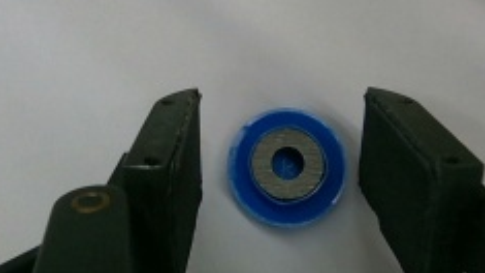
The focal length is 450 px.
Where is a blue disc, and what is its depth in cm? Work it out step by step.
Pixel: (285, 211)
Edges: (286, 110), (286, 226)
Span in pixels = 226 − 110 = 116 px
True span ≈ 2.8 cm
Depth = focal length × true span ÷ span in pixels = 450 × 2.8 ÷ 116 = 10.9 cm
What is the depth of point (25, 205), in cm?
12.1
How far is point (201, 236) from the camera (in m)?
0.11
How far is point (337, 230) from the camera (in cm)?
11.1
